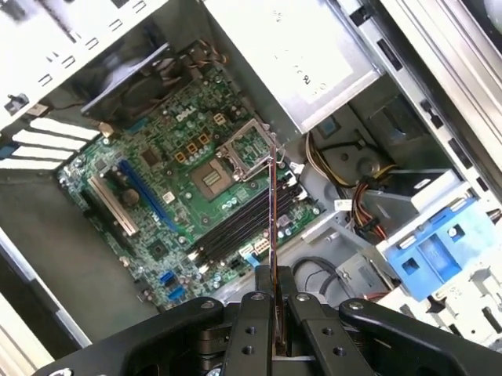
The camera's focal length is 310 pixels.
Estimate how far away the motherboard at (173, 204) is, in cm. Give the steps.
Physical size ~ 24.6 cm
Opposite edges: (111, 247), (271, 137)
Size in pixels = sqrt((271 - 111)**2 + (247 - 137)**2) = 194 px
Distance from the camera = focal length * physical size / size in pixels = 310 * 24.6 / 194 = 39.3 cm
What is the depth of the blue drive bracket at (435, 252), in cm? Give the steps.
Physical size ~ 8.2 cm
Opposite edges: (400, 279), (486, 215)
Size in pixels = sqrt((486 - 400)**2 + (279 - 215)**2) = 107 px
Distance from the camera = focal length * physical size / size in pixels = 310 * 8.2 / 107 = 23.8 cm
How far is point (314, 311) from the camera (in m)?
0.106
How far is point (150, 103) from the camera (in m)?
0.319
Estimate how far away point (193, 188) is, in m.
0.390
